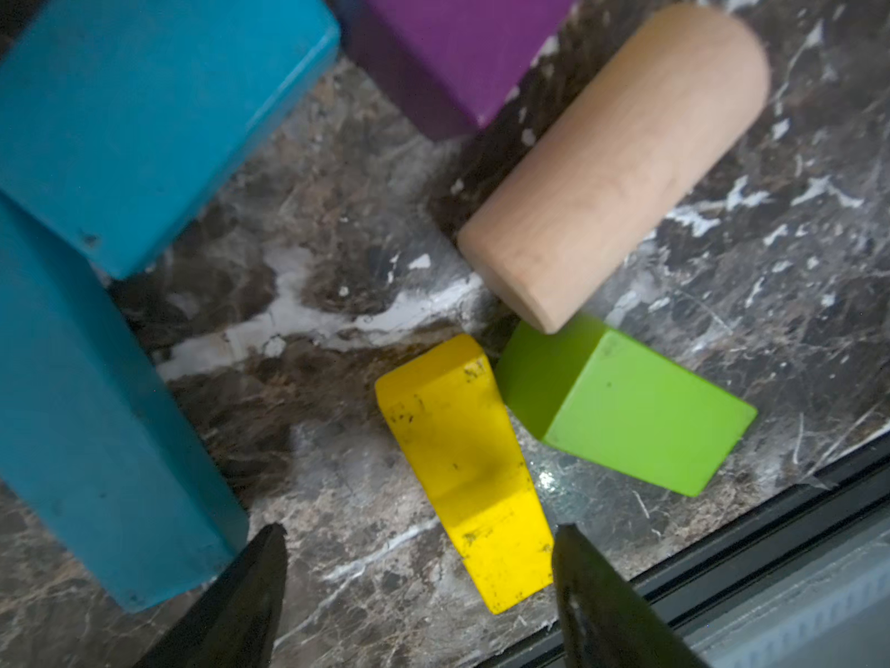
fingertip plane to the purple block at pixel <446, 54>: 0.006 metres
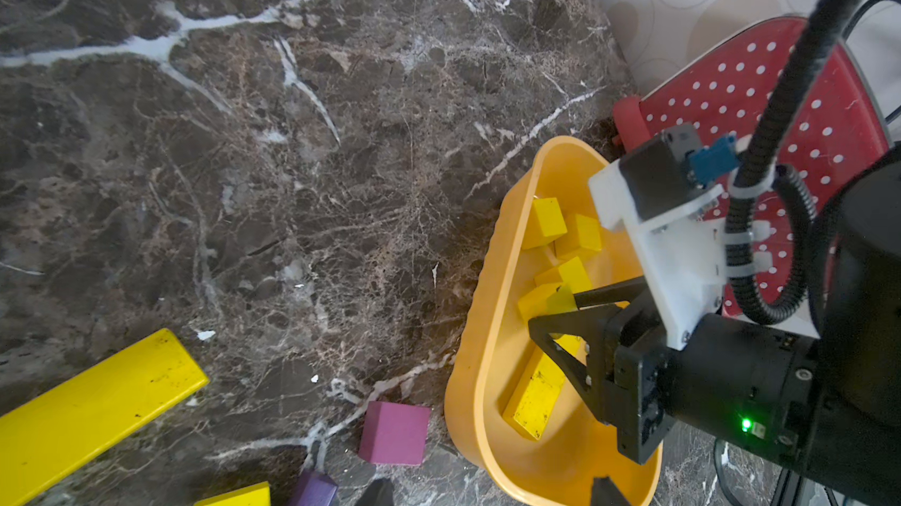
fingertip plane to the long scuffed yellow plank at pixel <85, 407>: 0.049 metres
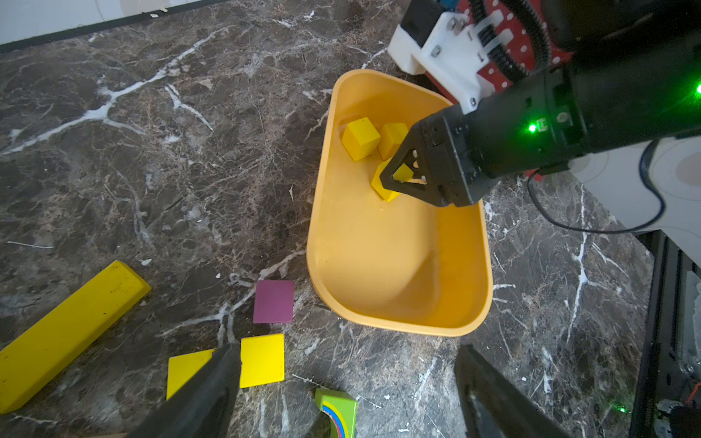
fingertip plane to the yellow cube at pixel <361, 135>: 0.222 metres
